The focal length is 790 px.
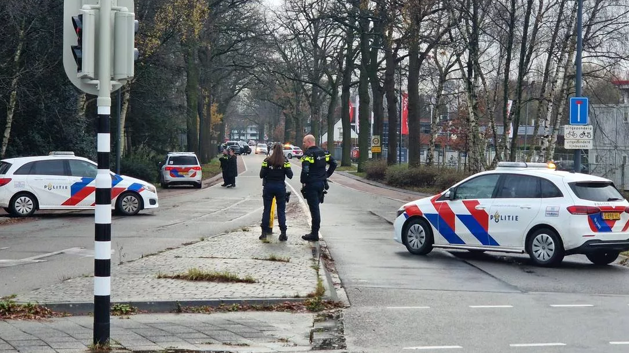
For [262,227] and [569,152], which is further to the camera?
[569,152]

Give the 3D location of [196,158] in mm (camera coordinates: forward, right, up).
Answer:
(37675, -5623, 873)

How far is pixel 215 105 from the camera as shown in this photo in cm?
7911

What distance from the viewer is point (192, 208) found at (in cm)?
2494

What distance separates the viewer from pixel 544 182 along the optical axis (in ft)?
42.2

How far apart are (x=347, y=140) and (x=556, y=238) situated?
168 ft

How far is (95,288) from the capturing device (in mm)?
6436

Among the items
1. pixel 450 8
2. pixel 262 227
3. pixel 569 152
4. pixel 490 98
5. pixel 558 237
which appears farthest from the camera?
pixel 569 152

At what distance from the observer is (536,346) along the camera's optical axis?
23.4ft

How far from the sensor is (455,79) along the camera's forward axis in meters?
39.2

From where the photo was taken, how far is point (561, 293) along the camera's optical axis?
407 inches

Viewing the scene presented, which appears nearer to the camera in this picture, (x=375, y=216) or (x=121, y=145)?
(x=375, y=216)

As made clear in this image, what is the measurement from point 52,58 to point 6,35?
4.27 meters

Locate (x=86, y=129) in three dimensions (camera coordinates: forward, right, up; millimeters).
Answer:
(33883, -9702, 2023)

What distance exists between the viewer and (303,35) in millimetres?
53237

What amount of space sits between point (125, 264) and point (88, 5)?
574 cm

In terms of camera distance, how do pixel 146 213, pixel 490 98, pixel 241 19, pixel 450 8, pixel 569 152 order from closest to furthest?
pixel 146 213, pixel 450 8, pixel 490 98, pixel 241 19, pixel 569 152

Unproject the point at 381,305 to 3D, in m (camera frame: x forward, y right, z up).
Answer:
(9.05, 0.76, -1.48)

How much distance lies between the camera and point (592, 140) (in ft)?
62.7

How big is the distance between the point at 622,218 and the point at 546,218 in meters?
1.21

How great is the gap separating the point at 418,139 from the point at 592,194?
28431 millimetres

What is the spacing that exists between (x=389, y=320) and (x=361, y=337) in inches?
33.8
